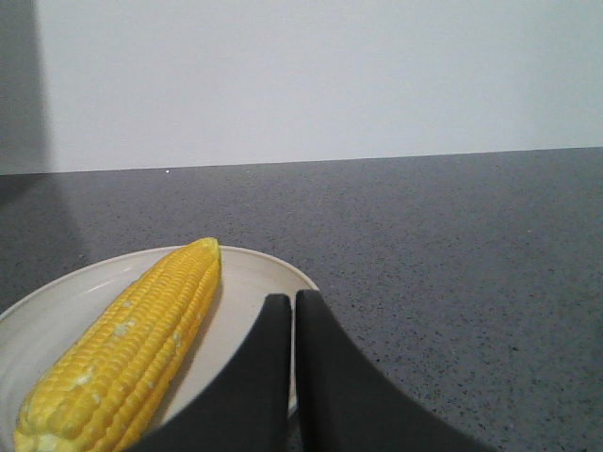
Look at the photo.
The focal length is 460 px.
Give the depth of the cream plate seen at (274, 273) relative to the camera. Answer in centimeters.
31 cm.
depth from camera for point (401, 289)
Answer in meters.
0.33 m.
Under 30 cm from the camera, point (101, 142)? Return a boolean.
False
